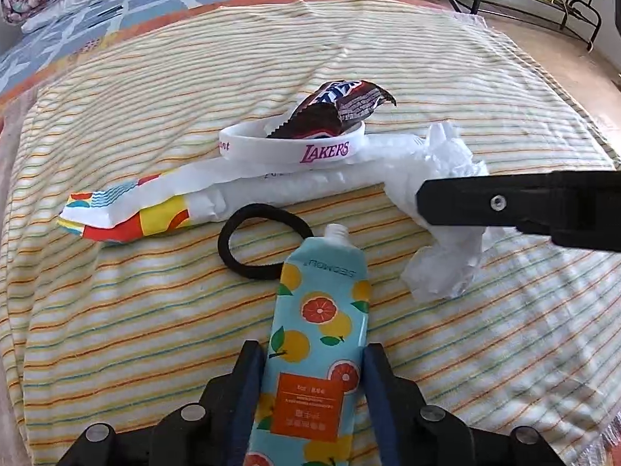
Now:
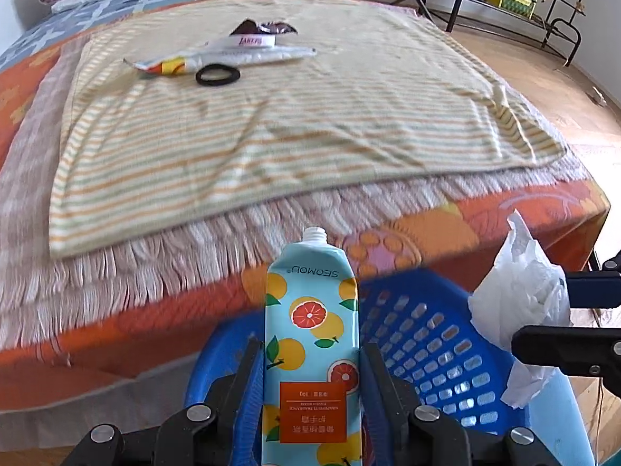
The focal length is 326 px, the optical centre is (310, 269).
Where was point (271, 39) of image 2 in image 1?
[365, 133]
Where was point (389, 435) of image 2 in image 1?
on the gripper
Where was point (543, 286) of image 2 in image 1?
moved
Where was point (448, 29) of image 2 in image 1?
[471, 17]
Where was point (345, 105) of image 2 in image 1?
[519, 316]
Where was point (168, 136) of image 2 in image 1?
hidden
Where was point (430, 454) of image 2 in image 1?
on the gripper
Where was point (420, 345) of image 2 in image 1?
out of view
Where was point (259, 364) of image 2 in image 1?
on the gripper
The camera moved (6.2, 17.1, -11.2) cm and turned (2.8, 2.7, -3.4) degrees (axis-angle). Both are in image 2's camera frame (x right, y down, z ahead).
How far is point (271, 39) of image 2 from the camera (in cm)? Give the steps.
In image 1: (365, 133)
Lens distortion: too large to triangulate
Estimated depth ≈ 26.3 cm
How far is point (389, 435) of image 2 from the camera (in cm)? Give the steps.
In image 1: it moves with the camera, so can't triangulate
Estimated depth ≈ 7.2 cm
